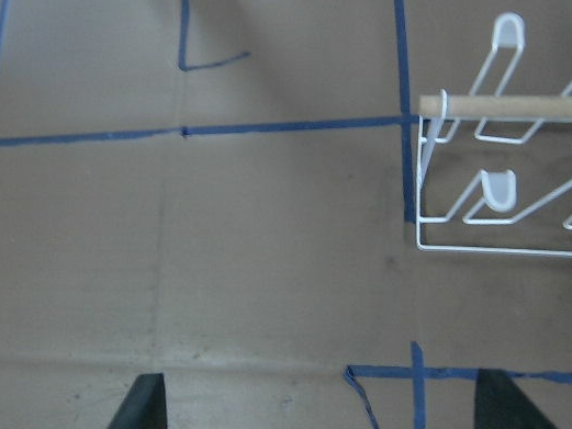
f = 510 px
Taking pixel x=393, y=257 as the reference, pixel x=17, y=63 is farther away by 5 in.
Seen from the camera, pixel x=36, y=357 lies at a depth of 21 in.
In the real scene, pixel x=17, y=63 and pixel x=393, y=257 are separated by 20 in, point to point.
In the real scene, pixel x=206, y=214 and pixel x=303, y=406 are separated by 8 in, point to point.
